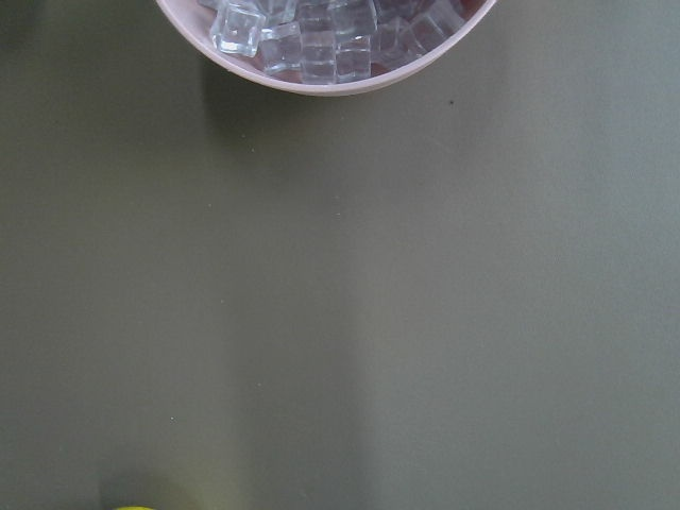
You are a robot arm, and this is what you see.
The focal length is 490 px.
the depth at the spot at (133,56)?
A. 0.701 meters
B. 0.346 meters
B
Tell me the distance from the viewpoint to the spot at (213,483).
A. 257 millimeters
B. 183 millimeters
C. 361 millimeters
C
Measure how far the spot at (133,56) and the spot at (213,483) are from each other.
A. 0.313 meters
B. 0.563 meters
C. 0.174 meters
A
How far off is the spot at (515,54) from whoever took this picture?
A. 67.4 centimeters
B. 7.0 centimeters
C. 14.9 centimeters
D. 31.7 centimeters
D
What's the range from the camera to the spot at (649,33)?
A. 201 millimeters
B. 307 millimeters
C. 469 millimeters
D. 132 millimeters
B
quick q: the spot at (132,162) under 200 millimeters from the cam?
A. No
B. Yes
A
